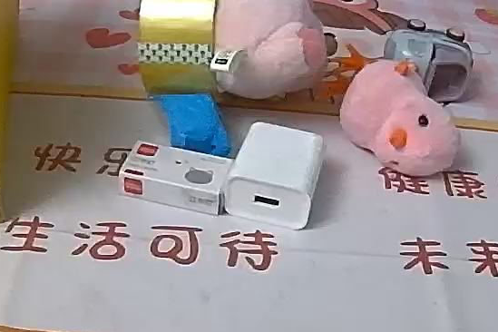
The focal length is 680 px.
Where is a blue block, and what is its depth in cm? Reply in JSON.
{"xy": [194, 125], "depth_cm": 36.0}
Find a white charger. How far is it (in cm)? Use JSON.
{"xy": [272, 177], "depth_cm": 33.3}
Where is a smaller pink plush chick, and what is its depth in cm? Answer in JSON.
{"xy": [397, 120], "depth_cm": 37.9}
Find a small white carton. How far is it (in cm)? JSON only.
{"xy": [177, 179], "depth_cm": 33.6}
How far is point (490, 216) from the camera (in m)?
0.384
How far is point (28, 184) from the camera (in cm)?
33.2
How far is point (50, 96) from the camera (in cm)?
39.8
